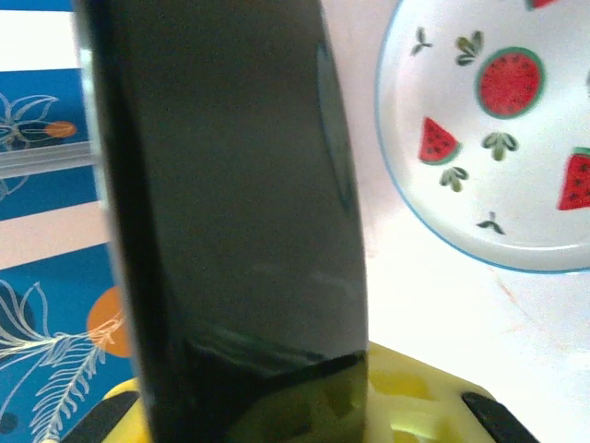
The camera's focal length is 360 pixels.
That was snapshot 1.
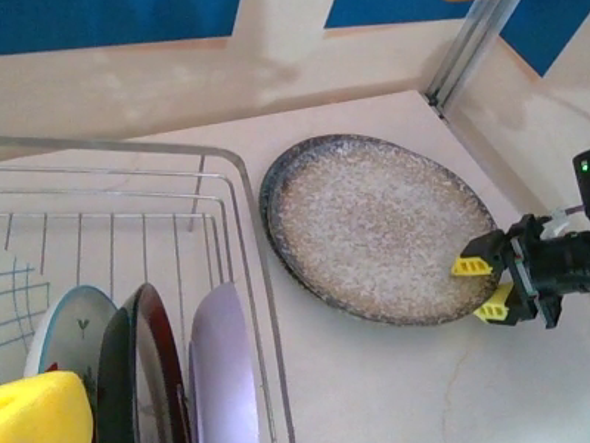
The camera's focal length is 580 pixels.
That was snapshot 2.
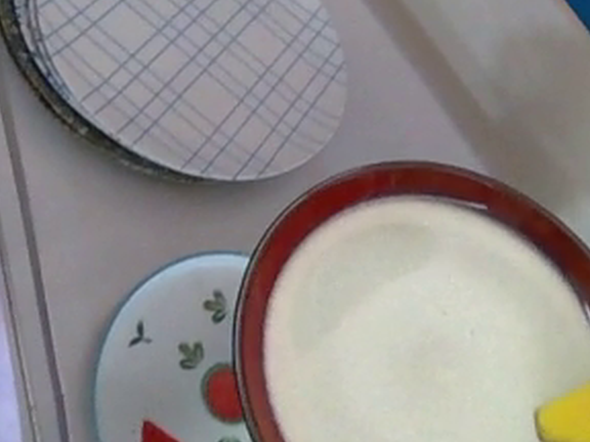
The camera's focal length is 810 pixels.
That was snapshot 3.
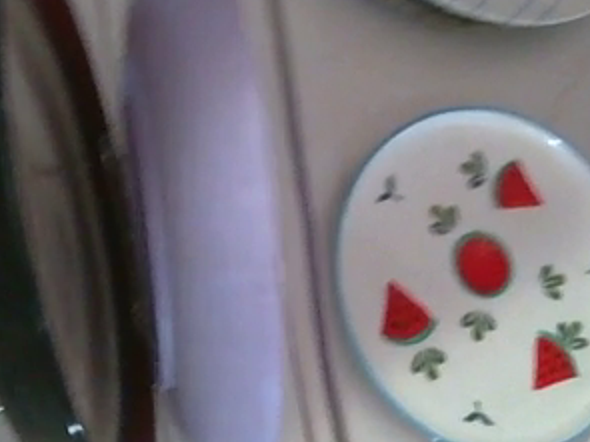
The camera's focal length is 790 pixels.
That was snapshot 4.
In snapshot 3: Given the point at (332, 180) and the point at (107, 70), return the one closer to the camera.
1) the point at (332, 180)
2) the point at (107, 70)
1)
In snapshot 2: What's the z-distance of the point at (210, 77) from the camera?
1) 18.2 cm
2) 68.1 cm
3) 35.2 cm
2)
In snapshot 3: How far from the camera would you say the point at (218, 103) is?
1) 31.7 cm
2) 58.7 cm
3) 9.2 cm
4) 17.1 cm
2)
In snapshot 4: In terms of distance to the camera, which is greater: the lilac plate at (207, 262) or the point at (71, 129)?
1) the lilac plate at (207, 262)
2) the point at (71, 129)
2)
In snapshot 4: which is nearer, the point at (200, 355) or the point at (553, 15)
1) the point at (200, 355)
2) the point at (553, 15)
1)
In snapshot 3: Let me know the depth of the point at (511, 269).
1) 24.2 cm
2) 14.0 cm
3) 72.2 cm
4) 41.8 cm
4)
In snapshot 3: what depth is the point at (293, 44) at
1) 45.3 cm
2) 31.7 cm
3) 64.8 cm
3)
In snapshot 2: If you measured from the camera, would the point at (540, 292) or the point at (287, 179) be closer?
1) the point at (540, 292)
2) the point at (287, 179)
1)
